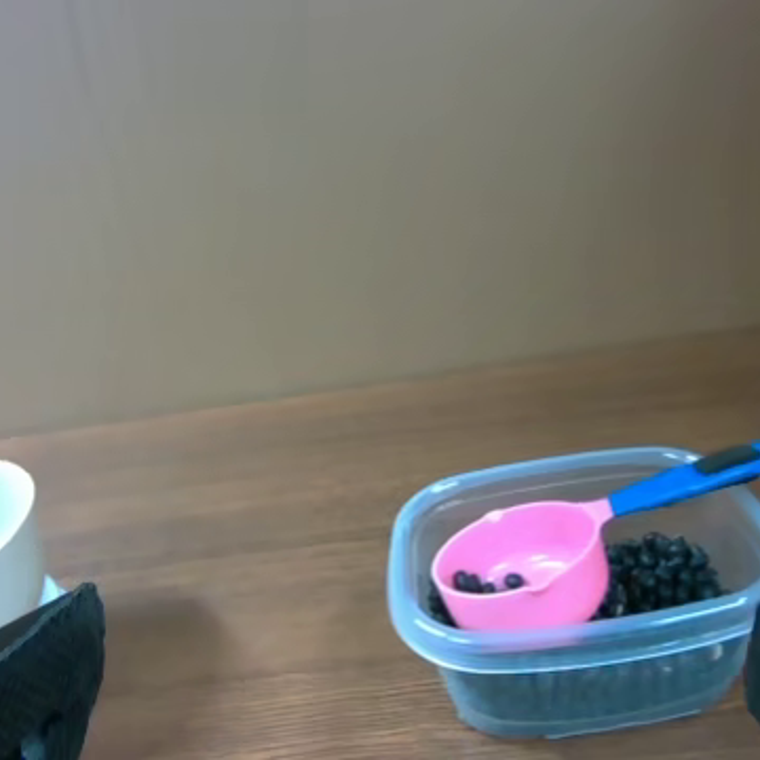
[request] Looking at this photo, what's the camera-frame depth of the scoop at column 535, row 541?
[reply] Around 312mm.
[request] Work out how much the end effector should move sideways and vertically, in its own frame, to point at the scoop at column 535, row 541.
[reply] Move the gripper 44mm to the right and 126mm down.
